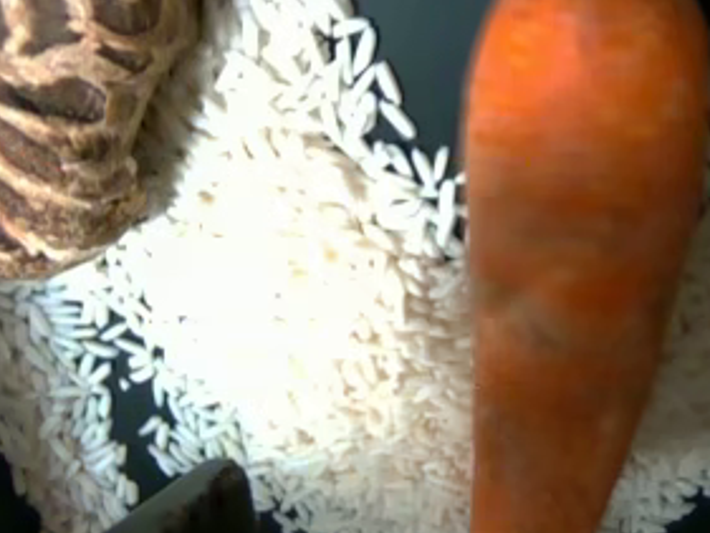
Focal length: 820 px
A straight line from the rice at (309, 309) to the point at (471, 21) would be 57 millimeters long.
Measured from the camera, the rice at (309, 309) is 141 millimeters away.
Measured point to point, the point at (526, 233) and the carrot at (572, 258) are 6 millimeters apart.
